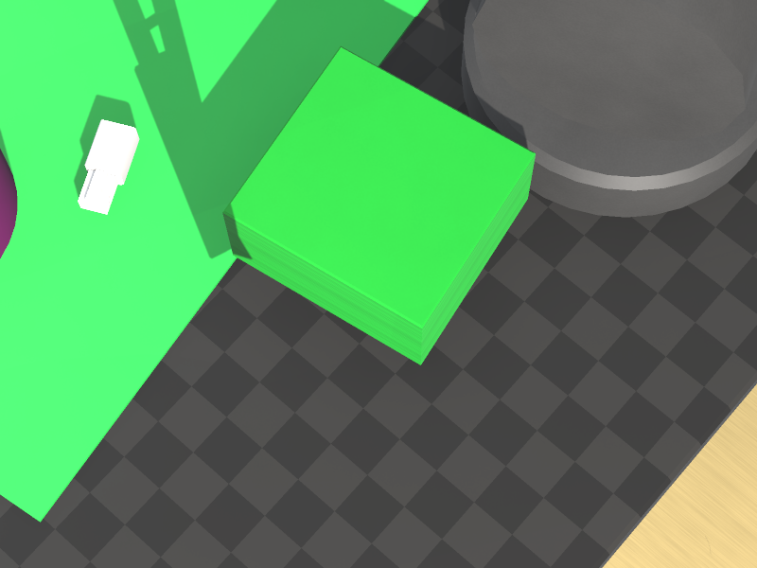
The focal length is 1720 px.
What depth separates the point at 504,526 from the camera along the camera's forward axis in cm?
66.0

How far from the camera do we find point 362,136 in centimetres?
66.6

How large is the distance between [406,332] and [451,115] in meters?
0.09

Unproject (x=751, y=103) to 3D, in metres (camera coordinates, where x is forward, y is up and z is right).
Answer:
(0.683, 0.072, 0.149)

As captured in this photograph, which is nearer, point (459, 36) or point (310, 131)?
point (310, 131)

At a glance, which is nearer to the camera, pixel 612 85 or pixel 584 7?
pixel 584 7

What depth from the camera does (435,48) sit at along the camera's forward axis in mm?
733

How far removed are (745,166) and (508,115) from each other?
10.6cm

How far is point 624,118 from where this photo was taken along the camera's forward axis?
641mm

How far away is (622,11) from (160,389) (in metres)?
0.24

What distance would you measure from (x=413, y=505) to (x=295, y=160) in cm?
14.1

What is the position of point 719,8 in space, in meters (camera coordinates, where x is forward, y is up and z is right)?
(0.572, 0.092, 0.114)

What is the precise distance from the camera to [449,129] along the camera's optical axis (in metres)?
0.67

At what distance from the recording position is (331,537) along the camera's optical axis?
2.163 feet

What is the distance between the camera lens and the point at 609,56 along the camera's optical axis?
23.73 inches

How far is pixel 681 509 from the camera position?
1.34 m

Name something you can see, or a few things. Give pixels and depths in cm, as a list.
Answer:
- plug (107, 165): 70.0 cm
